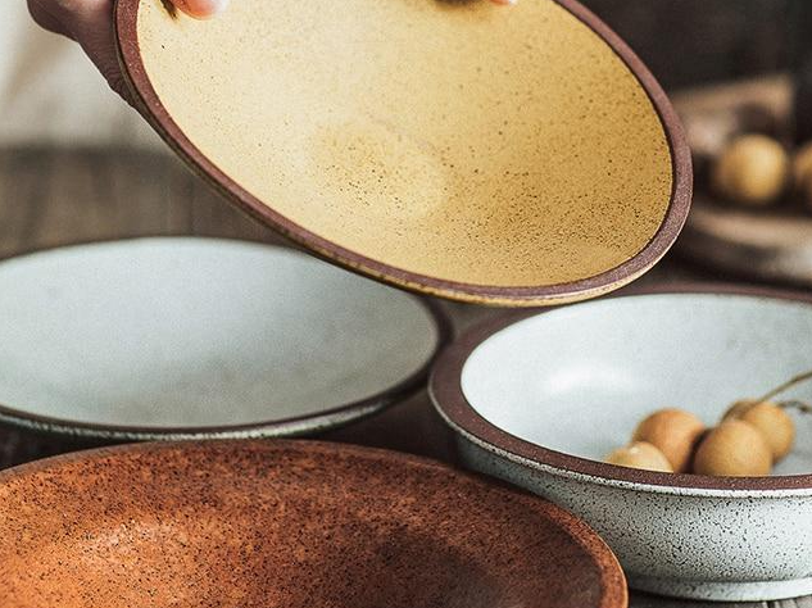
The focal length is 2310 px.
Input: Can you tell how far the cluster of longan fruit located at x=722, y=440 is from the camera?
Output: About 78.0 cm.
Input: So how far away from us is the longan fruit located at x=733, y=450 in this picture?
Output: It's 77.6 cm away.
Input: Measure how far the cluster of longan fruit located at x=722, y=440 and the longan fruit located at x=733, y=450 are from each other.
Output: It comes to 0.6 cm.
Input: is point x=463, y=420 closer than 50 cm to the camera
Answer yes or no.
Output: No
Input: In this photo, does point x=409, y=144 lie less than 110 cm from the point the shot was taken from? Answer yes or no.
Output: Yes
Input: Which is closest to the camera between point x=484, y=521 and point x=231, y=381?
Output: point x=484, y=521
